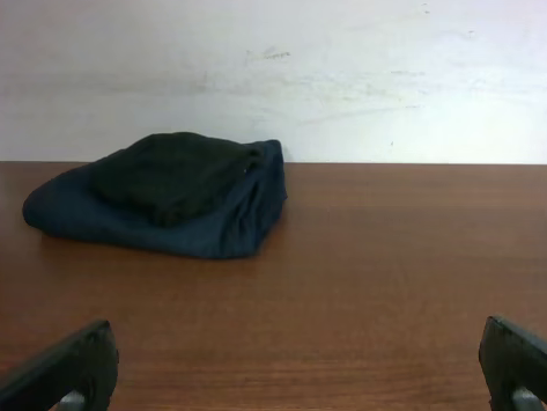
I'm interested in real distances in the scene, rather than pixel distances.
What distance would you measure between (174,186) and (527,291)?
375mm

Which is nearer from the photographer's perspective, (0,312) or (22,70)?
(0,312)

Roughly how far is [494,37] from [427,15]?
10.3 cm

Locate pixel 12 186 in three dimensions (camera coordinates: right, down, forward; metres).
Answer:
(-0.383, -0.027, 0.576)

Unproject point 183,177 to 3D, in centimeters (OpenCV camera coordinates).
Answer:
(-10.1, -3.1, 43.5)

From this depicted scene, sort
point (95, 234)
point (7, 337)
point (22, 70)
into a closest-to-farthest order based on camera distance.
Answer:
point (7, 337) → point (95, 234) → point (22, 70)

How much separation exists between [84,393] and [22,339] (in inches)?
11.55

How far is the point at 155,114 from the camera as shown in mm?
608

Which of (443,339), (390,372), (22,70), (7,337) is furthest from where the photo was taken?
(22,70)

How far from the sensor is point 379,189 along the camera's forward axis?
1.747 feet

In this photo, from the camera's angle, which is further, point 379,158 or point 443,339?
point 379,158

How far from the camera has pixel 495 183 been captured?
1.753 ft

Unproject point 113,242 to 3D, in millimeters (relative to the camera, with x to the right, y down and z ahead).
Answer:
(-173, 40, 423)

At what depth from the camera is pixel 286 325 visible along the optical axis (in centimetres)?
31.9

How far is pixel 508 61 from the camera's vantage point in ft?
1.714

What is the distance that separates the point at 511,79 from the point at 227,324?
0.533 meters

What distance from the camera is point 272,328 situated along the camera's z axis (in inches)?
12.51

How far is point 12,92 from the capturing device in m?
0.614

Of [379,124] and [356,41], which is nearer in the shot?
[356,41]

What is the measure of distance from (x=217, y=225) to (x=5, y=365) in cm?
20.6

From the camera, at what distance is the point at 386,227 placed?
0.444 metres

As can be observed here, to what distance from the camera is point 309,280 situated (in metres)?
0.369

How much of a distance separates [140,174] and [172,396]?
0.255m
